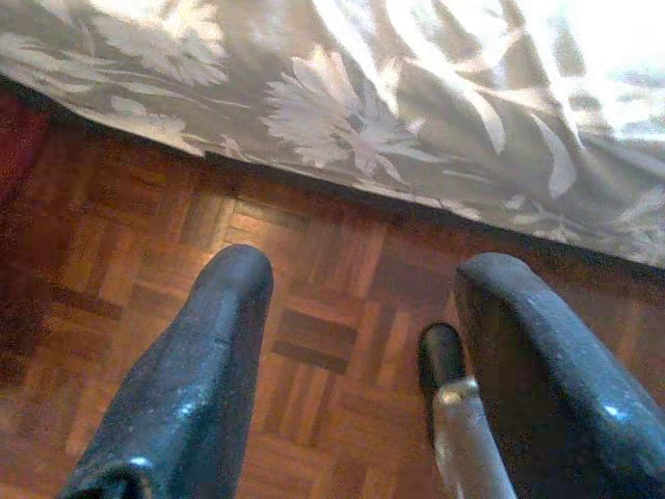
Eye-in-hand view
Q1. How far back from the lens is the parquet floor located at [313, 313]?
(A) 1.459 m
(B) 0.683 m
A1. B

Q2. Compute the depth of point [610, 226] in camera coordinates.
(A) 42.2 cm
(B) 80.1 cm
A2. A

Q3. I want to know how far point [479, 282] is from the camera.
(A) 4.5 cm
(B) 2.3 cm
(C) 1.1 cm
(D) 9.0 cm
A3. D

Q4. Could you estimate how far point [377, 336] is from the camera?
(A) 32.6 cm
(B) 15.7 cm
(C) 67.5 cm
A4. C

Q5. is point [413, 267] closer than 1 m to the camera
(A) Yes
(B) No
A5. A

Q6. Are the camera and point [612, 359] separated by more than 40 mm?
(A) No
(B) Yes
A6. B

